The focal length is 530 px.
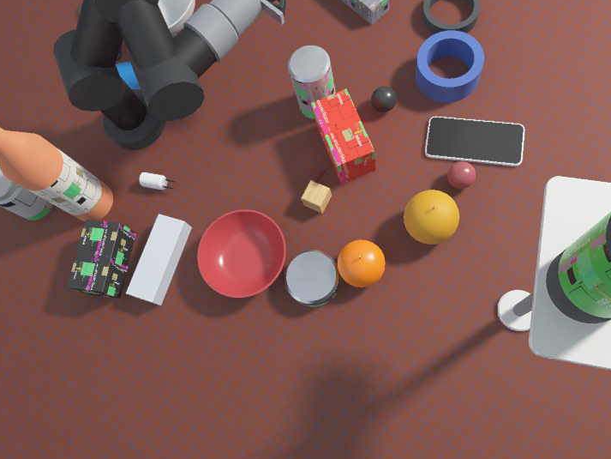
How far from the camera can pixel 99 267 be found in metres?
0.84

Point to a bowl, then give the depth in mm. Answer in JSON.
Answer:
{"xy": [242, 253], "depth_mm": 866}

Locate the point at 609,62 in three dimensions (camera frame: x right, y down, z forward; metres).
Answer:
(0.502, -0.276, 0.872)

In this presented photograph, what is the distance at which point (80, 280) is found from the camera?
0.83m

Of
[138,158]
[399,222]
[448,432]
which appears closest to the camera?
[448,432]

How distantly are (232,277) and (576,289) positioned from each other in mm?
539

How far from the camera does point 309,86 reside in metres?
0.82

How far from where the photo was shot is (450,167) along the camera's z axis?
82.9 cm

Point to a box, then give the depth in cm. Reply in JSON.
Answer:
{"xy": [102, 258], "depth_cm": 84.0}

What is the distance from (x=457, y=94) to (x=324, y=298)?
401 millimetres

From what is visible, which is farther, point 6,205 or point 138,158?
point 138,158

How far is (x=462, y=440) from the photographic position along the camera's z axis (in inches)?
29.01

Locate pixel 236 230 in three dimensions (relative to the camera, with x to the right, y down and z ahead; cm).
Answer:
(-11.4, 0.1, 86.8)

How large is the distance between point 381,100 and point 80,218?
0.55 m

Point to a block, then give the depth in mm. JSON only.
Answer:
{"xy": [159, 259], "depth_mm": 853}

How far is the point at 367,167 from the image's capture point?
2.803 ft

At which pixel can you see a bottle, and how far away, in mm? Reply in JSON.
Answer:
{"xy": [43, 169], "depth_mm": 757}

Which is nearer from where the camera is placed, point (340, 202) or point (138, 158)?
point (340, 202)

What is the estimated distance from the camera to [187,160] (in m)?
0.94

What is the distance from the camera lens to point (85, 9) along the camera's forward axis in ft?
2.34

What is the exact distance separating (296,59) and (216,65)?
0.23 metres
